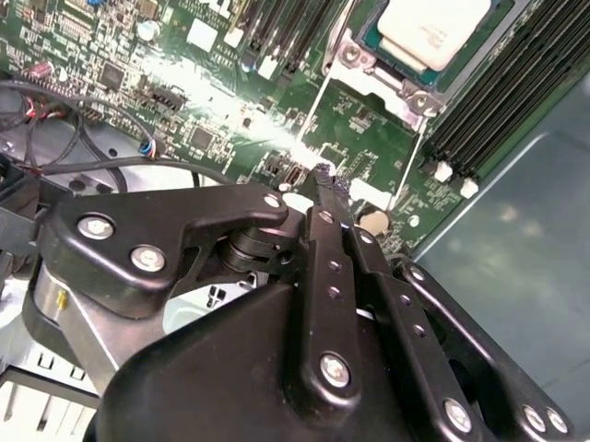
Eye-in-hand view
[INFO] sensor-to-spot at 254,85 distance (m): 0.204
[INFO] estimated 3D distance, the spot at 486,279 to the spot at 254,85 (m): 0.165
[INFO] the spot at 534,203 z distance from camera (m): 0.189
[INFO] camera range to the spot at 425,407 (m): 0.065
